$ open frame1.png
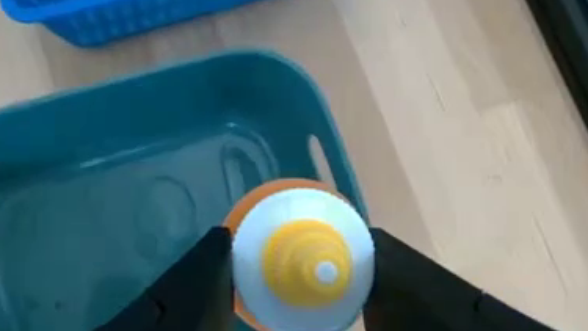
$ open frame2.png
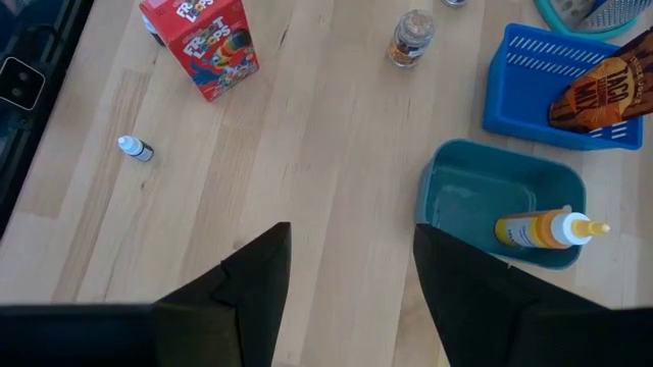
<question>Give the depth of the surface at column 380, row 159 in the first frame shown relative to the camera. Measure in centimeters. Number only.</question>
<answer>24.5</answer>
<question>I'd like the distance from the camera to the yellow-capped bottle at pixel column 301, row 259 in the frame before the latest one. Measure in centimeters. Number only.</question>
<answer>8.7</answer>
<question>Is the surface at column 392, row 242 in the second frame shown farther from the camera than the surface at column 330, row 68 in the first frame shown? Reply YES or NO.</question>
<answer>YES</answer>
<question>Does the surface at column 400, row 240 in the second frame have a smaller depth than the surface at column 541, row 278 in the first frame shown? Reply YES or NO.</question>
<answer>NO</answer>
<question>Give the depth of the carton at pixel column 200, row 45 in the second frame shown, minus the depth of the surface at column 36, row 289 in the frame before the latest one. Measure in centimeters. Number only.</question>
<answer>8.5</answer>
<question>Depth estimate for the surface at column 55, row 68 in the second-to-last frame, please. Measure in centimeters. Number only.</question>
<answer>22.6</answer>
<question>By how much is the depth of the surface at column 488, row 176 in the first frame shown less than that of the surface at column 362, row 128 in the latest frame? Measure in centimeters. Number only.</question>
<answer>13.1</answer>
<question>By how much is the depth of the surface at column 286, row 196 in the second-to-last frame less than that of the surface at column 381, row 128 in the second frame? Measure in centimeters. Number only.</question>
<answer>29.0</answer>
